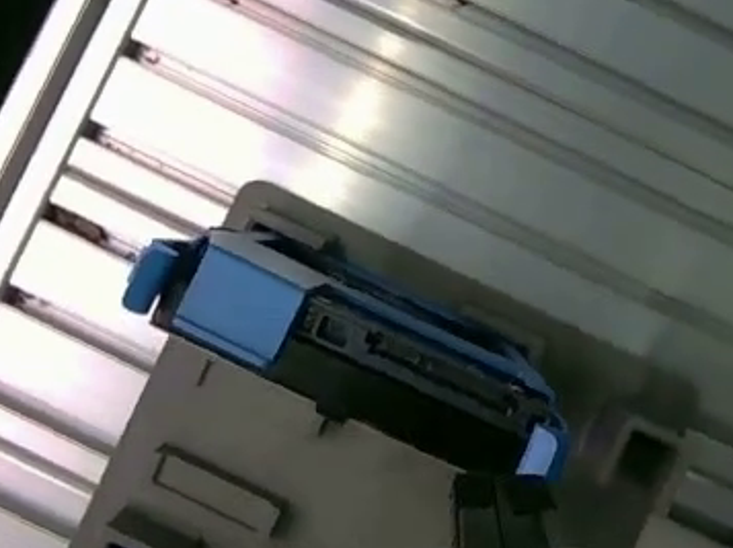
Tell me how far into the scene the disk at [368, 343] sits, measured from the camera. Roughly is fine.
20 cm
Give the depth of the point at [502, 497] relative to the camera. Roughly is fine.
15 cm
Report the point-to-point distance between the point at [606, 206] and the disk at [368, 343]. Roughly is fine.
19 cm
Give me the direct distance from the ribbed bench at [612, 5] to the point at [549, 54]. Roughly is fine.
4 cm
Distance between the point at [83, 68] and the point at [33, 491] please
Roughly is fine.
19 cm
